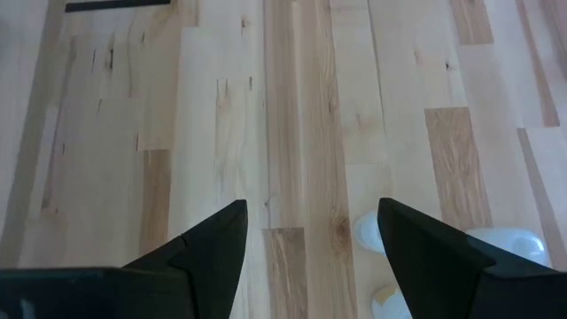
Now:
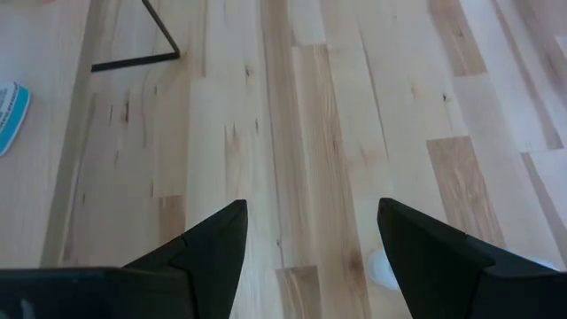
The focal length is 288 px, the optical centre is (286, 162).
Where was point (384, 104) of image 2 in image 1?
[385, 69]
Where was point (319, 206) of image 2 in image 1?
[310, 169]
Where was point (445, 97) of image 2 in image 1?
[448, 65]
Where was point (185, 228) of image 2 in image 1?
[171, 183]
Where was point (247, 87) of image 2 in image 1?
[242, 40]
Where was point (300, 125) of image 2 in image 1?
[296, 85]
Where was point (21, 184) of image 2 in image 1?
out of view
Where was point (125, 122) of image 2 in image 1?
[109, 69]
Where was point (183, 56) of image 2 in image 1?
[174, 1]
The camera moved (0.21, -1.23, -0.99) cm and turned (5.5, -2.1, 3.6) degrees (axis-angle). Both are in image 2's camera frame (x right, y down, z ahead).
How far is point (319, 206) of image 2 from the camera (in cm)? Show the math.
In image 1: (310, 169)
Lens distortion: small
Corrected for the turn = (310, 169) rotated by (-5.5, 2.1, -3.6) degrees = (322, 195)
Parallax in y = 195 - 206 = -11 px
Pixels from centre = 195 - 162 = 33 px
Depth = (focal length * move down - pixels from centre * move ahead) / parallax = (288 * (-1.23) - 33 * (-0.99)) / (-11) = (-354.24 - (-32.67)) / (-11) = -321.57 / (-11) = 29.2 cm
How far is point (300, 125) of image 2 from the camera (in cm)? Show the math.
In image 1: (296, 85)
Lens distortion: small
Corrected for the turn = (296, 85) rotated by (-5.5, 2.1, -3.6) degrees = (302, 113)
Parallax in y = 113 - 125 = -12 px
Pixels from centre = 113 - 162 = -49 px
Depth = (focal length * move down - pixels from centre * move ahead) / parallax = (288 * (-1.23) - (-49) * (-0.99)) / (-12) = (-354.24 - 48.51) / (-12) = -402.75 / (-12) = 33.6 cm
